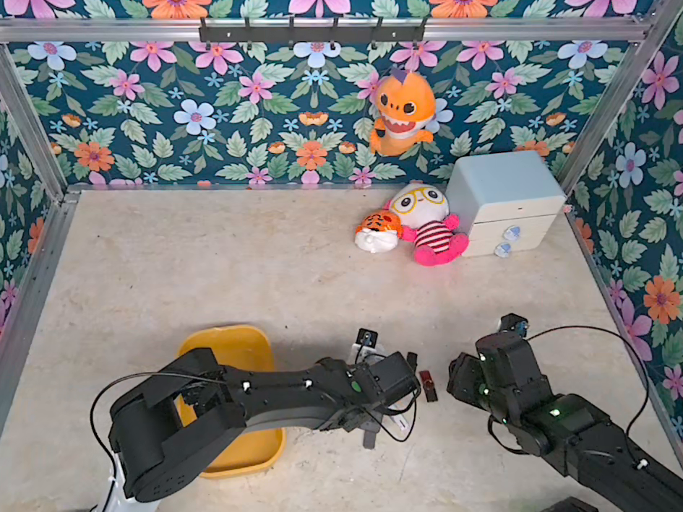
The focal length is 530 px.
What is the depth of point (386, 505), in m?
0.81
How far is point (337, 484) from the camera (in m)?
0.82
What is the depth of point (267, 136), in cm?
116.4
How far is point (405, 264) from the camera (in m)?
1.09
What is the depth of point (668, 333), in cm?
94.6
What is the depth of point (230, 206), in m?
1.21
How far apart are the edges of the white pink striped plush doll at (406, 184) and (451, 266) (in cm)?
19.4
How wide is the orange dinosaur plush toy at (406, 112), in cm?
10.5
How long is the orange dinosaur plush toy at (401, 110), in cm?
16.7
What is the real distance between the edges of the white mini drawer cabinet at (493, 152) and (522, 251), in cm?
21.0
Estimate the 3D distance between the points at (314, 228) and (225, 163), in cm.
25.9
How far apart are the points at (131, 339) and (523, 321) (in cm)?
67.4
